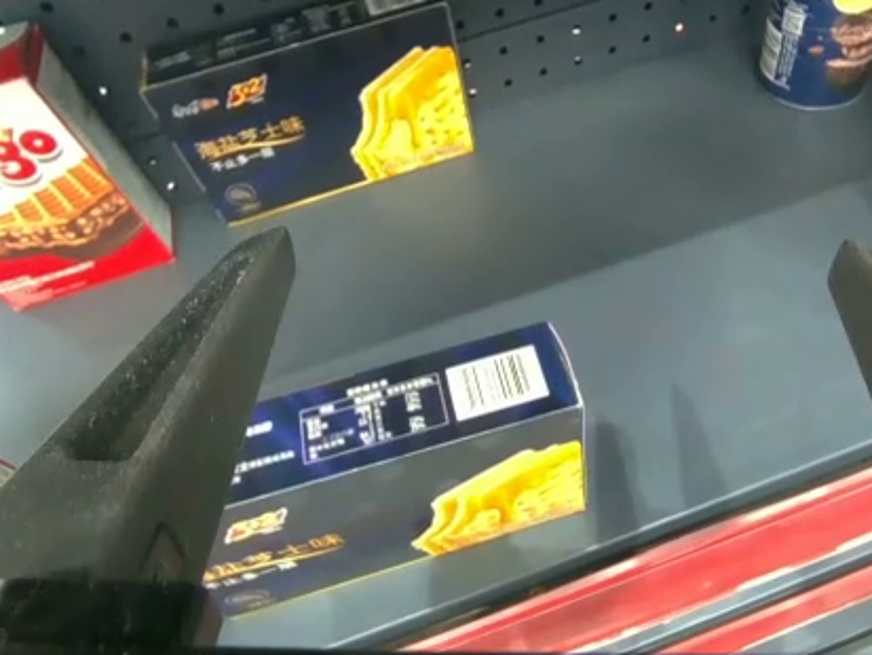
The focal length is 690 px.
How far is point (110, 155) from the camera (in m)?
0.358
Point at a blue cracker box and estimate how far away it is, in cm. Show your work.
Position in the image: (307, 100)
Edge pixels: (174, 141), (458, 66)
Apparent size = sqrt((458 - 174)**2 + (141 - 66)**2) = 294 px
Actual size ~ 15.6 cm
Distance from the camera = focal length * actual size / apparent size = 690 * 15.6 / 294 = 36.6 cm
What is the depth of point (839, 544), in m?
0.321
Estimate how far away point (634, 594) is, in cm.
30.2
